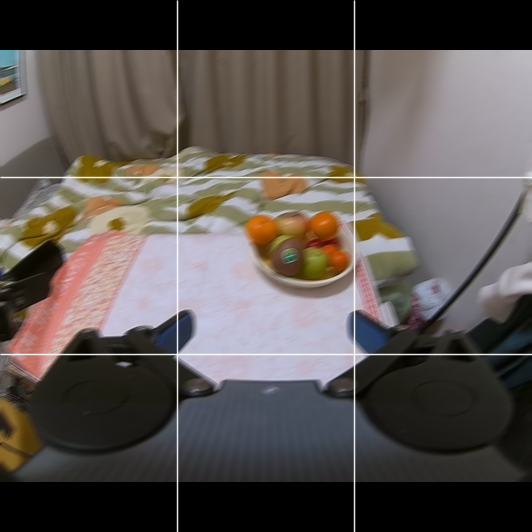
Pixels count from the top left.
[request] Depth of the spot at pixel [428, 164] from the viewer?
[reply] It's 76.3 centimeters away.
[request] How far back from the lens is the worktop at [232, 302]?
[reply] 40.3 centimeters, roughly.
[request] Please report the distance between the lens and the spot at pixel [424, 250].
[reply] 85.5 centimeters, roughly.
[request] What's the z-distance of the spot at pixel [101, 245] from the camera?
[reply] Roughly 50.6 centimeters from the viewpoint.
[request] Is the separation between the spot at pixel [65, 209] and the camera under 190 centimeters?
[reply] yep
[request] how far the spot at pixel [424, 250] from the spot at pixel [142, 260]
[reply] My estimate is 96.3 centimeters.
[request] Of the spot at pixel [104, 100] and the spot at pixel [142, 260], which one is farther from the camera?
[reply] That would be the spot at pixel [104, 100].
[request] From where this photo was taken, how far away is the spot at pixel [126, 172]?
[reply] 108.4 centimeters from the camera.
